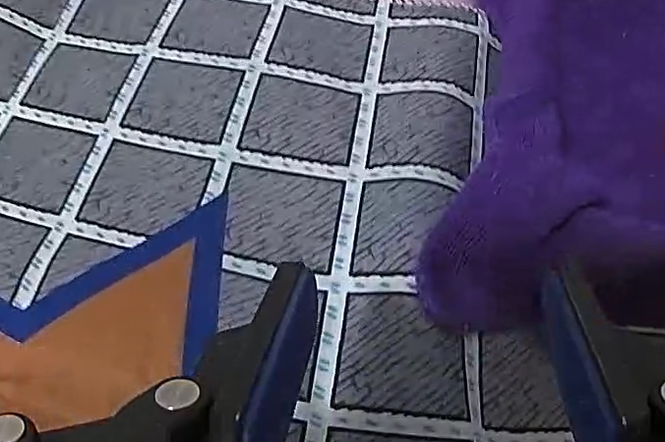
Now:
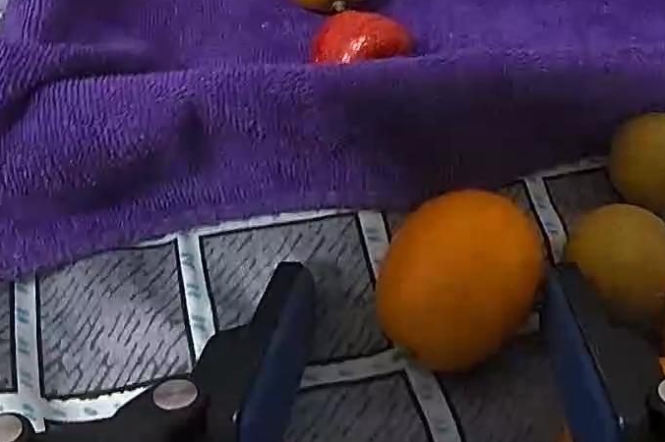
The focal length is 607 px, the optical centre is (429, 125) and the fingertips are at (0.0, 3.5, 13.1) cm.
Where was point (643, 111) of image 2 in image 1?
out of view
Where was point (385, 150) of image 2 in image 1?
out of view
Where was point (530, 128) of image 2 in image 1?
out of view
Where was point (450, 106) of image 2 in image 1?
out of view
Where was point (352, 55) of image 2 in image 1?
out of view
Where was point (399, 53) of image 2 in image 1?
out of view
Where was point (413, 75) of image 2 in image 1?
out of view
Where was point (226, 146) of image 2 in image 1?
out of view
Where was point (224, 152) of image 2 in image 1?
[662, 287]
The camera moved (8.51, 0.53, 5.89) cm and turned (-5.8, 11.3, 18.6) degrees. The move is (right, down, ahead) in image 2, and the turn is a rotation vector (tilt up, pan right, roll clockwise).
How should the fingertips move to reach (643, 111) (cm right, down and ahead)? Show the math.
In image 1: out of view, so can't triangulate
Depth by eye ≈ 14.5 cm
Right of the camera ≈ 5.4 cm
Down from the camera ≈ -0.4 cm
Offset = (right, down, depth) - fingertips = (5.4, -0.4, 14.5) - (0.0, 3.5, 13.1) = (5.4, -3.9, 1.4) cm
Would closing now pinch that exact spot? no
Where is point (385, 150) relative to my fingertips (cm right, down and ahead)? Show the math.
In image 1: out of view, so can't triangulate
Depth by eye ≈ 12.6 cm
Right of the camera = (x - centre x) · depth / focal length = (385 - 429) · 12.6 / 607 = -0.9 cm
Down from the camera = (y - centre y) · depth / focal length = (150 - 125) · 12.6 / 607 = 0.5 cm
Offset = (right, down, depth) - fingertips = (-0.9, 0.5, 12.6) - (0.0, 3.5, 13.1) = (-0.9, -3.0, -0.5) cm
Would closing now pinch that exact spot? no
